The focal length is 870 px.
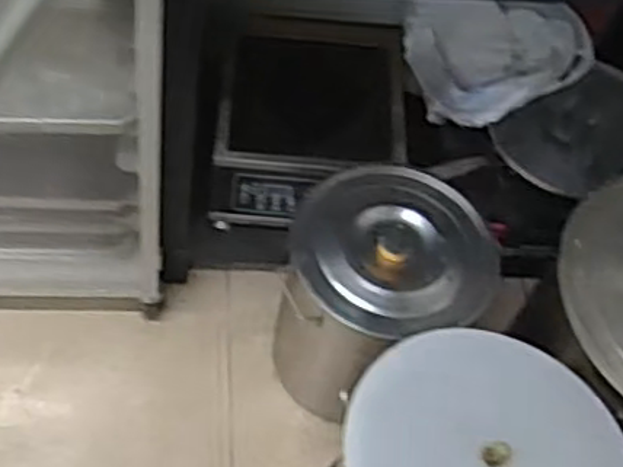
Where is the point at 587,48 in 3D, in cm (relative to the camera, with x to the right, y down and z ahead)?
(52.6, -35.6, 175.0)

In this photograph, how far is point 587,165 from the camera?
1.669 m

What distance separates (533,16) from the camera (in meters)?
1.680

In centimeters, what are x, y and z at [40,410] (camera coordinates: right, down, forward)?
(-49.1, 32.2, 154.1)

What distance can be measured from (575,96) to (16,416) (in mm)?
1186

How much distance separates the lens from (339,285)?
4.540ft

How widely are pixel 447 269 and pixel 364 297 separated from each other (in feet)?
0.441

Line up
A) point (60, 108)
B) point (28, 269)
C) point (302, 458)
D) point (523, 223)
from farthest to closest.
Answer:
point (523, 223) > point (302, 458) > point (28, 269) > point (60, 108)

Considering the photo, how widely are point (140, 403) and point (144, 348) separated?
11.0 centimetres

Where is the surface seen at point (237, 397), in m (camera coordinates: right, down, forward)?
(-0.137, 0.304, 1.609)

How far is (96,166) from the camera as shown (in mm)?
1809

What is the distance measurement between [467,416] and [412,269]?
0.279m

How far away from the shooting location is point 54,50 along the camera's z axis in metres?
1.231

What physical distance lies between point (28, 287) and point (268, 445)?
1.680 feet

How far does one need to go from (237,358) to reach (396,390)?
1.744ft

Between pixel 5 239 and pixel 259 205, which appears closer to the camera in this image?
pixel 5 239

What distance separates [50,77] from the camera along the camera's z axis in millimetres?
1250

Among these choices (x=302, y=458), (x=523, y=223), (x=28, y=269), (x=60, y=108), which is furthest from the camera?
(x=523, y=223)

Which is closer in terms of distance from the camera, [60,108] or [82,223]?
[60,108]

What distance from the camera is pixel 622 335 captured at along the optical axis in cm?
133.5

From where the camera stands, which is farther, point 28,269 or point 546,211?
point 546,211

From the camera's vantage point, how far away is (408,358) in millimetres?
1196

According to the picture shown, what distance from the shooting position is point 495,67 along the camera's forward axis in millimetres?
1678
